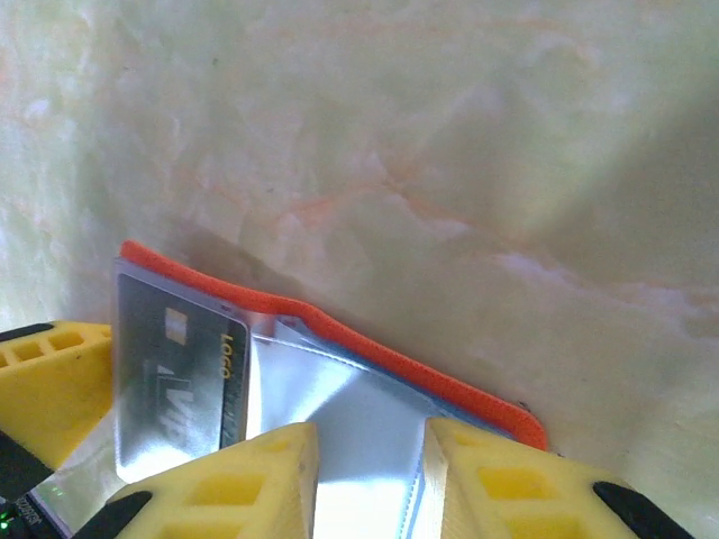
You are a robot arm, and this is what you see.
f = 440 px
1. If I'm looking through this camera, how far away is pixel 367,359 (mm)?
About 114 mm
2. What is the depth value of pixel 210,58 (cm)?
About 13.3 cm
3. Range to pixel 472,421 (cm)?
About 9.9 cm
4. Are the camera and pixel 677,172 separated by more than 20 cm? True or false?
False
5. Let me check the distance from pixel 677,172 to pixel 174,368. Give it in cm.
About 14.5 cm
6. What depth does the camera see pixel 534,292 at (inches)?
About 3.6 in
